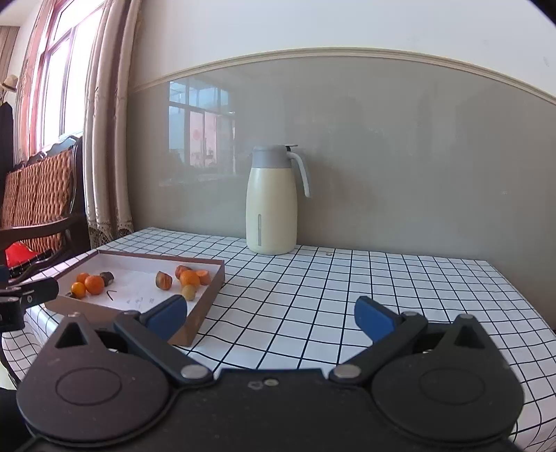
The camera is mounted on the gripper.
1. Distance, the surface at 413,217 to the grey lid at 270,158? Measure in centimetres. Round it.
42
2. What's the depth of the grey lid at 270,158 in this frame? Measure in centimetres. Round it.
60
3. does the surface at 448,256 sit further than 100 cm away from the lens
nope
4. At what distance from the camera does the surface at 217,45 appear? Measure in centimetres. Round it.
68
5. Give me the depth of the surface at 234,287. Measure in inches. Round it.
20
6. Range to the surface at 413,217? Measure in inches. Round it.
25
